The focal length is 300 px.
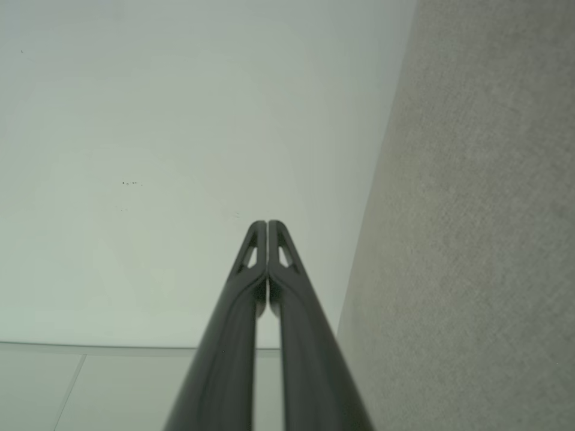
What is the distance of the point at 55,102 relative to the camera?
0.549 metres

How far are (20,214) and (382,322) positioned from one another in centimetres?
88.4

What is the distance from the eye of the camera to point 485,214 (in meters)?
0.196

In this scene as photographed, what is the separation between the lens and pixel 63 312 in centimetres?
91.5

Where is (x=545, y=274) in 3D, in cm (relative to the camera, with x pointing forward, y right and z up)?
(15.6, 13.3, -3.1)

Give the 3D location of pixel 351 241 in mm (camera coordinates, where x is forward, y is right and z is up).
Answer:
(778, 166, -66)

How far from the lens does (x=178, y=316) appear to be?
36.34 inches

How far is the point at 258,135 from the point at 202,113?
12.1cm

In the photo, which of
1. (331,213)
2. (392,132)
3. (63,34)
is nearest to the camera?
(392,132)

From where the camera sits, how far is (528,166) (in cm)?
16.4

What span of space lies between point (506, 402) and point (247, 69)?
1.830 ft

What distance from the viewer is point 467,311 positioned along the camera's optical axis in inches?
8.35

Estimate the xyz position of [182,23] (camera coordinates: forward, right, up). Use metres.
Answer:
(0.483, -0.180, 0.333)

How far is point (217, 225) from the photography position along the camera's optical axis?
2.430ft

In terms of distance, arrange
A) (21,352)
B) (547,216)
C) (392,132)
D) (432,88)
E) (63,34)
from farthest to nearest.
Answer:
(21,352)
(63,34)
(392,132)
(432,88)
(547,216)

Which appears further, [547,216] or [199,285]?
[199,285]

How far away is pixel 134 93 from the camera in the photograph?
549mm

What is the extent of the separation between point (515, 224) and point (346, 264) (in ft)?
2.191

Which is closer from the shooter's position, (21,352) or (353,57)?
(353,57)

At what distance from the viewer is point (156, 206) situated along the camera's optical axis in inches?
27.66

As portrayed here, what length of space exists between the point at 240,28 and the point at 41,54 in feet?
1.253

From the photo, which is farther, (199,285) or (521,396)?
(199,285)

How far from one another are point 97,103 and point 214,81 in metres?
0.250
